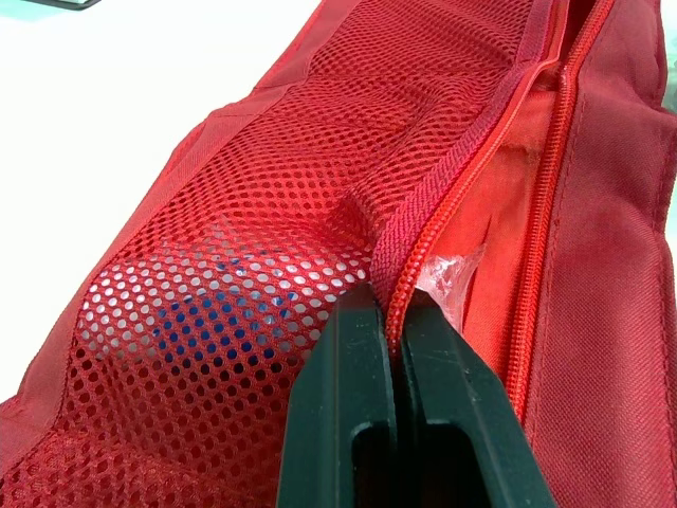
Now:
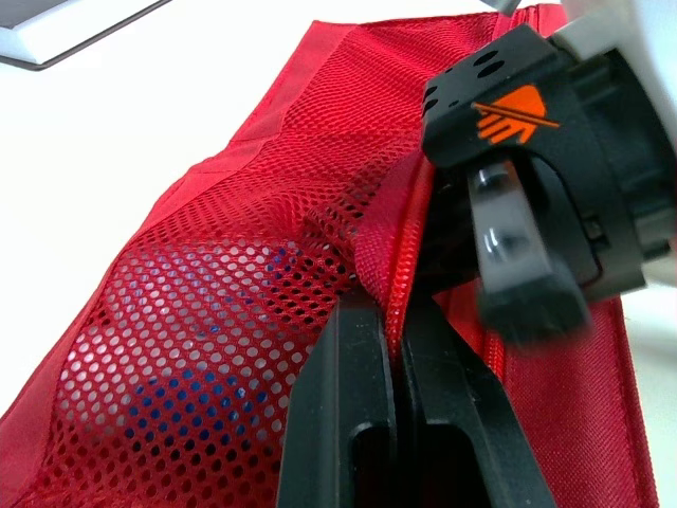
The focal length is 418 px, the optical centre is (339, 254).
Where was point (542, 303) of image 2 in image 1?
moved
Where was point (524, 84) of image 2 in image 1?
moved
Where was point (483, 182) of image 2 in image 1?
moved
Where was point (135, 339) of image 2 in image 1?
[154, 279]
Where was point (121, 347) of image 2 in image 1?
[140, 286]
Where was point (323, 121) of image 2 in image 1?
[351, 65]
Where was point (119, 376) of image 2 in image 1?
[137, 313]
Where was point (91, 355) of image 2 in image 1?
[111, 293]
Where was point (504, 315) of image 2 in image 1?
moved
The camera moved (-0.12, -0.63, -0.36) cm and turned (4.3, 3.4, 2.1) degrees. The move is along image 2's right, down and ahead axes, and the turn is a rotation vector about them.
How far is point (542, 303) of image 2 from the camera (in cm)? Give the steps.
Match in image 1: it moved, so can't triangulate
Depth by eye: about 6.8 cm
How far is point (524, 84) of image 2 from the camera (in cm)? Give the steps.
Match in image 1: it moved, so can't triangulate
Depth by eye: about 8.3 cm
